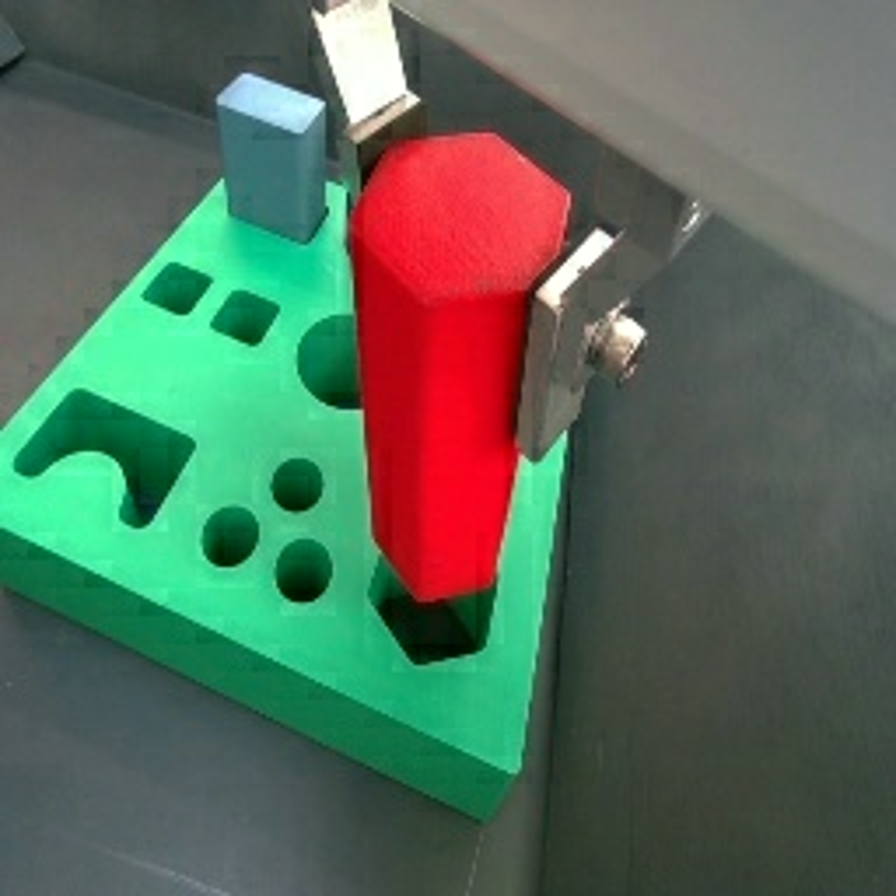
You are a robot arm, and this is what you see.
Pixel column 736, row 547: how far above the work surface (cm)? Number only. 6.9
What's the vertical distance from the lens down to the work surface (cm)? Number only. 24.1
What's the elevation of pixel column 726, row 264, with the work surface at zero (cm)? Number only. 7.7
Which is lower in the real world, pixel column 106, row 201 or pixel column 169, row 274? pixel column 106, row 201
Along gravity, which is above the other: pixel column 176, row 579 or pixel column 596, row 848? pixel column 176, row 579
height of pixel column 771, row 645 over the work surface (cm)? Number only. 7.5
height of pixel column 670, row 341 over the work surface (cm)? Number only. 5.0
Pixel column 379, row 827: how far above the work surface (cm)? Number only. 0.0
